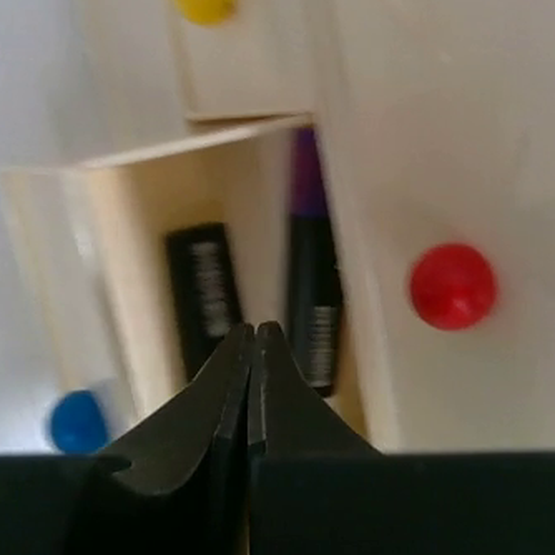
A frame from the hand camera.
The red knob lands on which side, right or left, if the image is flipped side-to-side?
Left.
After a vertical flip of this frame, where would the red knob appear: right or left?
Right.
